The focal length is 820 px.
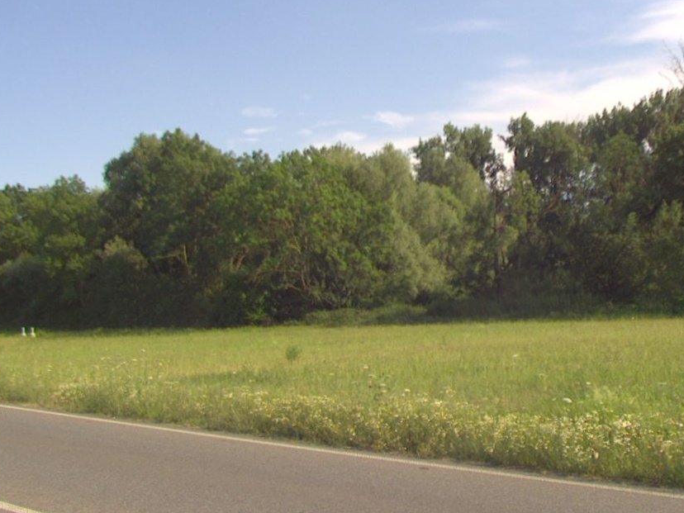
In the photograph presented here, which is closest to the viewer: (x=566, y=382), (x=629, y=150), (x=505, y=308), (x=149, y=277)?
(x=566, y=382)

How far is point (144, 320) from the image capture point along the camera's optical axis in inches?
3014

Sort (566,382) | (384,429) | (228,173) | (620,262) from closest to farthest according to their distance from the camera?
(384,429), (566,382), (620,262), (228,173)

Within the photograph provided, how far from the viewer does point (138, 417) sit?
520 inches

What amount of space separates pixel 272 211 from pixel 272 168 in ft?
10.9

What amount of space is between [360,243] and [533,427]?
222 ft

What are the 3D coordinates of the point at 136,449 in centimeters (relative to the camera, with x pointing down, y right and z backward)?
(228, -246, -994)

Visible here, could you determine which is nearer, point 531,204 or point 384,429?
point 384,429

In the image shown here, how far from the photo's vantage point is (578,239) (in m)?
50.4

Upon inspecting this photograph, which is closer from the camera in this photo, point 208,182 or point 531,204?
point 531,204

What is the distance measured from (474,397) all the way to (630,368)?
134 inches

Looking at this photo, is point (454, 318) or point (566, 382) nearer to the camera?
point (566, 382)

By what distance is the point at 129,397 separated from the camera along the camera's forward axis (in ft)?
47.8

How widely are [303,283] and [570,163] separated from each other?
2225 centimetres

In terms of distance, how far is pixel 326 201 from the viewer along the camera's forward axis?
6024cm

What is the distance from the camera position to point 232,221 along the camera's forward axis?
67.4m

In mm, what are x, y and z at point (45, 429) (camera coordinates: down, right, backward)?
(2482, -4350, -12225)

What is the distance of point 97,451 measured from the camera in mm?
9904

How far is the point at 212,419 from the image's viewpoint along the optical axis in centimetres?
1221

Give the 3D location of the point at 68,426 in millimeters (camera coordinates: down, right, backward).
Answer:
(2542, -4167, -12690)

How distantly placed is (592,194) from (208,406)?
5254 centimetres

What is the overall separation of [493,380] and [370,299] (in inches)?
2604

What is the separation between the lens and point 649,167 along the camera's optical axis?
174 feet
